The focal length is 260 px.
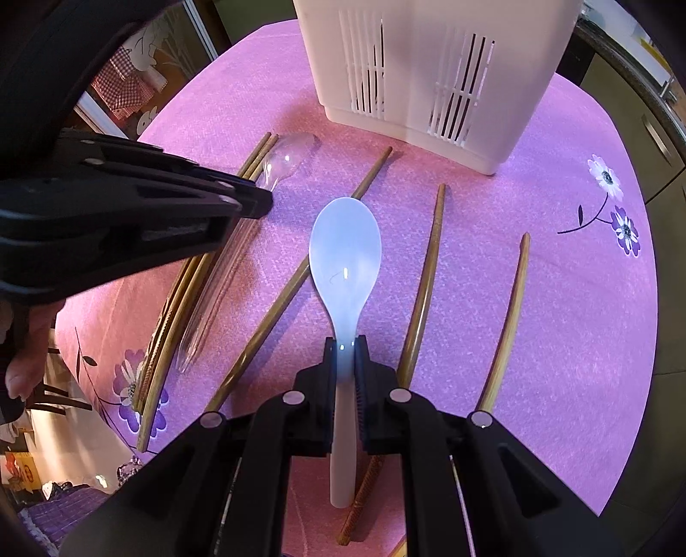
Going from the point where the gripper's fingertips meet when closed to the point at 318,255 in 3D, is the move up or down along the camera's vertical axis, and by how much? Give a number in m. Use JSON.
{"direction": "up", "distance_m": 0.051}

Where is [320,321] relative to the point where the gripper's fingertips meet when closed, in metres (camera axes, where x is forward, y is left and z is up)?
(0.005, 0.012, 0.017)

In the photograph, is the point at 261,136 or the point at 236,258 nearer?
the point at 236,258

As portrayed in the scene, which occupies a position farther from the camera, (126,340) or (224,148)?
(224,148)

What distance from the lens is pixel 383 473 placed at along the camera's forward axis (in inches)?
4.32

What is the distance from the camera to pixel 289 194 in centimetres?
15.8

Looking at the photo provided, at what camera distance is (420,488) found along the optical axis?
0.04 m

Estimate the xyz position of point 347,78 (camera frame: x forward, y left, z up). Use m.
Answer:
(0.124, -0.004, 0.124)

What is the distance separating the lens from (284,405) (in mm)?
73

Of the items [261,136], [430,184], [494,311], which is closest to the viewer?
[494,311]

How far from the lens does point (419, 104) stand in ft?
0.40

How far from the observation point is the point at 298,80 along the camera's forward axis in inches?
7.76

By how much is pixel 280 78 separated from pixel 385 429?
293 millimetres

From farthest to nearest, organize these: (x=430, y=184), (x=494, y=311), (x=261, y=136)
(x=261, y=136) → (x=430, y=184) → (x=494, y=311)

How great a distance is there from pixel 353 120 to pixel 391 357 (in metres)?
0.16

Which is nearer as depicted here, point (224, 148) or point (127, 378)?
point (127, 378)

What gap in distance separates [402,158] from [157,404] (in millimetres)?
230

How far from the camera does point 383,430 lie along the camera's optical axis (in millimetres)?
67

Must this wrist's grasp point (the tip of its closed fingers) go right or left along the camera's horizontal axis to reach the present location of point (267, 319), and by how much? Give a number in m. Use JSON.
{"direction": "left", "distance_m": 0.041}

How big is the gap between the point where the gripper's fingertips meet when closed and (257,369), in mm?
47

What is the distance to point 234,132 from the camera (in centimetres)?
18.5

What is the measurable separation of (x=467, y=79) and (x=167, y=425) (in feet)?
0.86

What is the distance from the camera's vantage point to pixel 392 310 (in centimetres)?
13.2

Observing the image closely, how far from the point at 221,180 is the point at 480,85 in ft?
0.45

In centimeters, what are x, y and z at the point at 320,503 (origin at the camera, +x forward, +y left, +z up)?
(10.7, 1.1, -12.1)

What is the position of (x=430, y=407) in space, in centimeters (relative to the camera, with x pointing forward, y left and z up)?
(7.0, -2.7, -3.8)

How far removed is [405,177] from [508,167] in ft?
0.27
